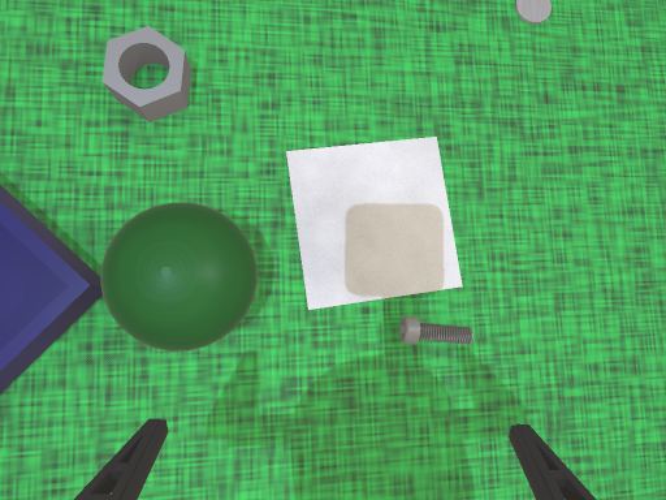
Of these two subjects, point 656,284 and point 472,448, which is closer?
point 472,448

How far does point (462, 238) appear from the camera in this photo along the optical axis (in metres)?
0.220

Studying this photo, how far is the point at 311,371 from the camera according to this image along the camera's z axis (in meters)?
0.203

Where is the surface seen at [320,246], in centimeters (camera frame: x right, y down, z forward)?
(-0.6, -0.2, 20.8)

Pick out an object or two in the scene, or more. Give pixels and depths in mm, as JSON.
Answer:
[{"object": "bolt", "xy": [432, 332], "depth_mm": 203}, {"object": "ball", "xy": [178, 276], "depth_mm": 145}, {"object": "nut", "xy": [139, 55], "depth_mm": 200}, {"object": "tile", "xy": [372, 222], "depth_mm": 212}, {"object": "coin", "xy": [533, 11], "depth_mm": 237}]

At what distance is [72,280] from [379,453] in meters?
0.149

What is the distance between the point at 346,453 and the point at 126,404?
98mm

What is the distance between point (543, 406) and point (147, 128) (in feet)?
0.750

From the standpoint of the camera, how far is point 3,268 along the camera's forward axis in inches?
7.39

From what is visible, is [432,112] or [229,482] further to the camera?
[432,112]

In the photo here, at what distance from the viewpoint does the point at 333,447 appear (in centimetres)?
20.0

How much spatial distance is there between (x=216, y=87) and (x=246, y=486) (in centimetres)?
18.1

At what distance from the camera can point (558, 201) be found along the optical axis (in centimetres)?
22.9

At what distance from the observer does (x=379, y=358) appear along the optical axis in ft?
0.681

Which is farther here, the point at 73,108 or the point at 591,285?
the point at 591,285

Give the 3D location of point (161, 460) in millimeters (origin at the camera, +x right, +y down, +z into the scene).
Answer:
(-73, 90, 190)

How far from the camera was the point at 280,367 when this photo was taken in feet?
0.660

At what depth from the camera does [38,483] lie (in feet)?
0.601
